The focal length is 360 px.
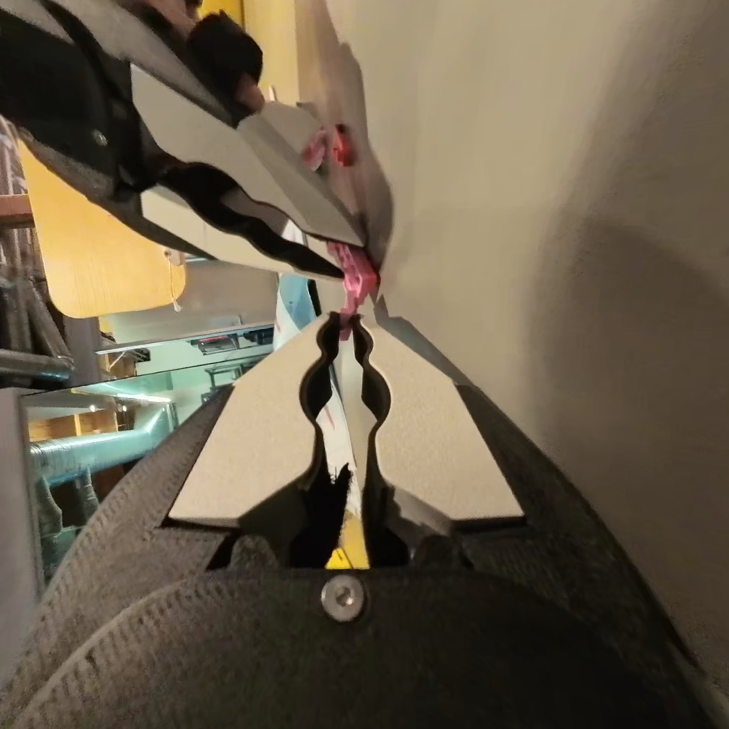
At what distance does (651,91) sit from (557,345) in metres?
0.040

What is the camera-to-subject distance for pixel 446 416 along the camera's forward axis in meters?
0.088

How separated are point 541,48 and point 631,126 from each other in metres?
0.025

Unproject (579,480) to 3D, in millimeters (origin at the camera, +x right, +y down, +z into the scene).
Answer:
(42, 23, 72)

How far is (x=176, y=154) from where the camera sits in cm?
13.8

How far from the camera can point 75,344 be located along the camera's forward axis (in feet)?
11.628

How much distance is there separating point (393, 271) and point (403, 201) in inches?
1.05

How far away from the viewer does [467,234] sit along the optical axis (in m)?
0.091

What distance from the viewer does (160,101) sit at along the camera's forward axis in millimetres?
124

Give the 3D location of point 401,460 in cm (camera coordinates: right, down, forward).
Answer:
(0.7, 2.0, 7.6)

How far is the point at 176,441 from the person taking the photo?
0.255 feet

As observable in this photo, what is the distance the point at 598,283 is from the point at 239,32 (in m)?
0.163

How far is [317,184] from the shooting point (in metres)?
0.142

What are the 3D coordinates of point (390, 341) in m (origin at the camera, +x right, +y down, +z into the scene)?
(0.008, -0.007, 0.115)

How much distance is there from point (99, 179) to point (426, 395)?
0.576 ft

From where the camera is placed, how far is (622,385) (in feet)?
0.198

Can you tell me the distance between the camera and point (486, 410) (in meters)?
0.090

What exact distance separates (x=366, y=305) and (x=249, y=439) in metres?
0.110
